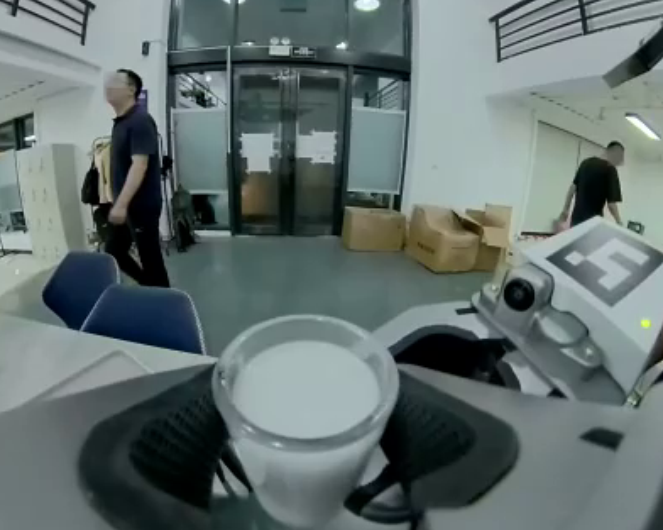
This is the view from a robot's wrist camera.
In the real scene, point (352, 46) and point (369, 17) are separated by 1.9 feet, point to point.
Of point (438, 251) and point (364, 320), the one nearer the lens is point (364, 320).
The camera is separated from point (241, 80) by 9.4 feet.
